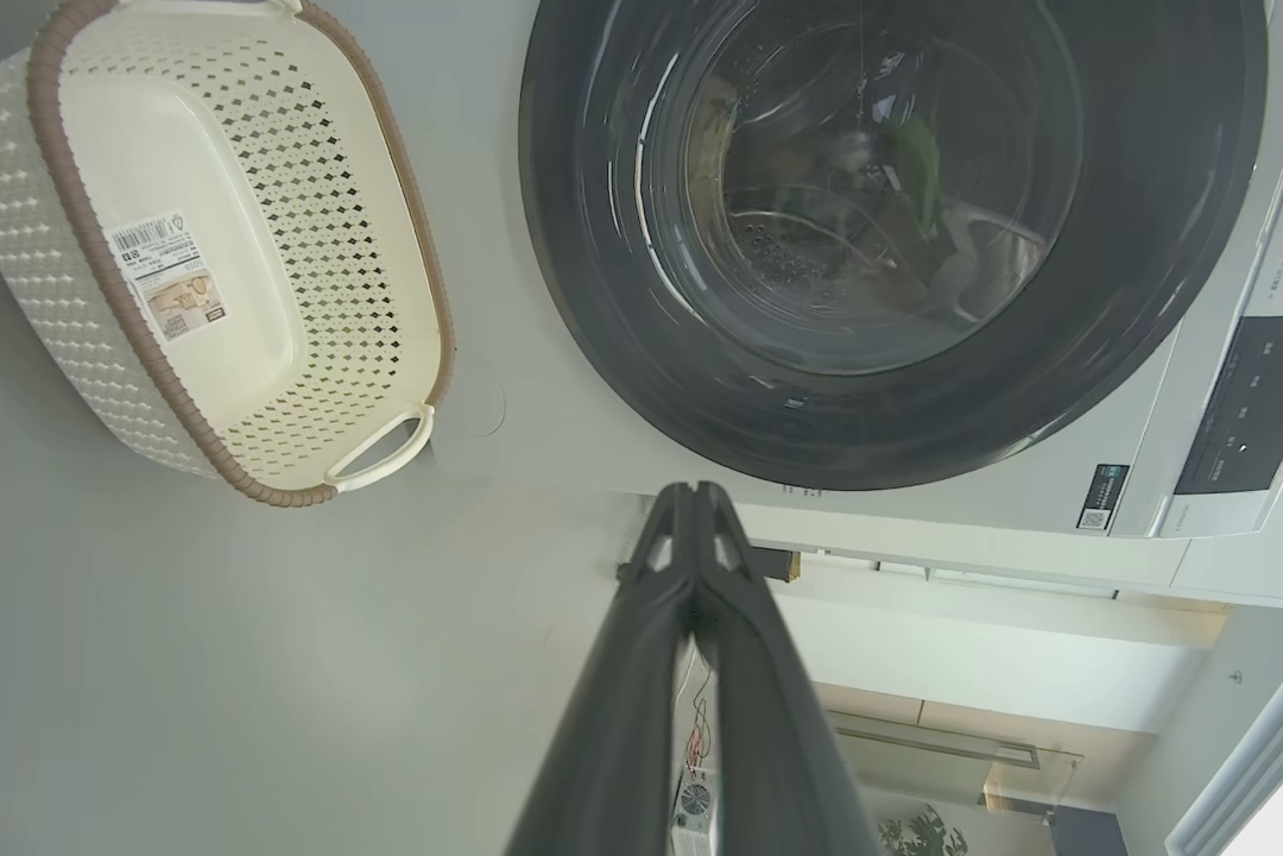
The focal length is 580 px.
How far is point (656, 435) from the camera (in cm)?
54.7
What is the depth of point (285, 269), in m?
0.458
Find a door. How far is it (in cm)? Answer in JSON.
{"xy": [594, 297], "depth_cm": 46.1}
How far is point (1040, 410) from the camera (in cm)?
40.1
